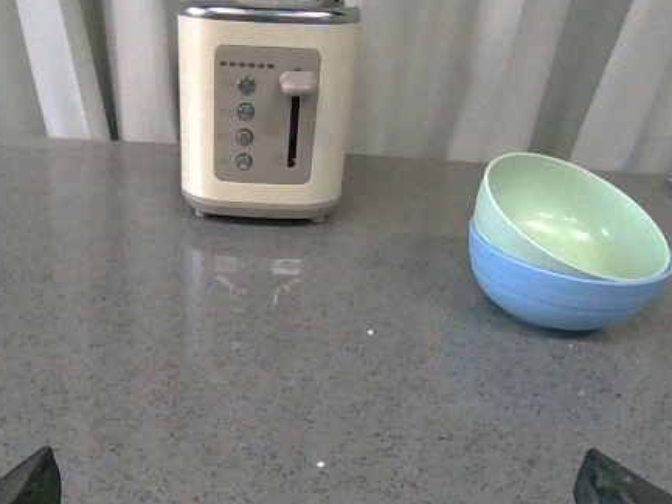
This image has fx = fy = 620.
Does reaching the blue bowl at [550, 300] mean moving the hand left or right?
A. right
B. left
-> A
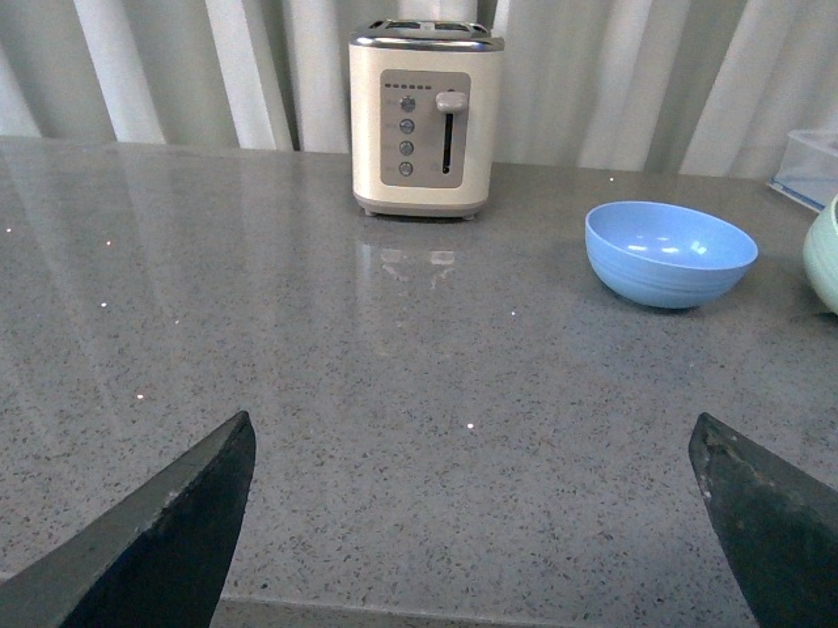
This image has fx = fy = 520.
Does reaching the green bowl at [821, 238] mean moving the hand left or right?
A. left
B. right
-> B
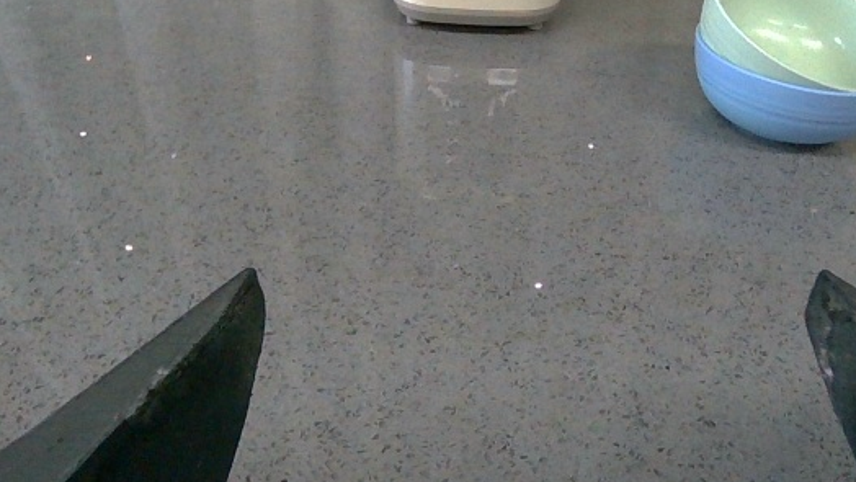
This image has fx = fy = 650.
Does reaching the blue bowl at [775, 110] mean moving the hand left or right?
A. right
B. left
-> A
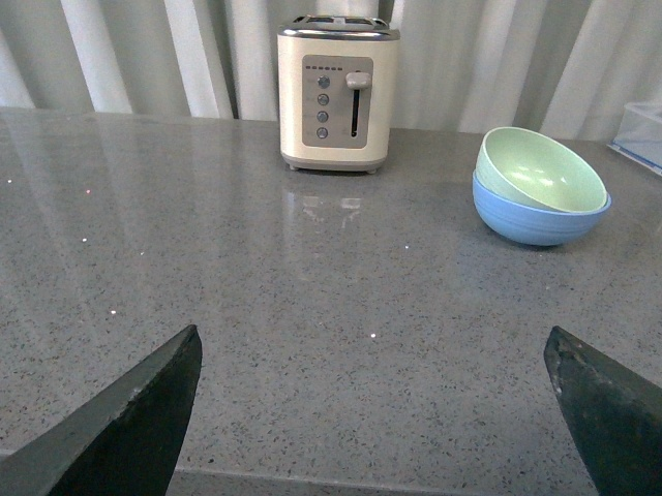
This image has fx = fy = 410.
Does reaching the blue bowl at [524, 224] mean moving the hand left or right?
A. right
B. left
-> A
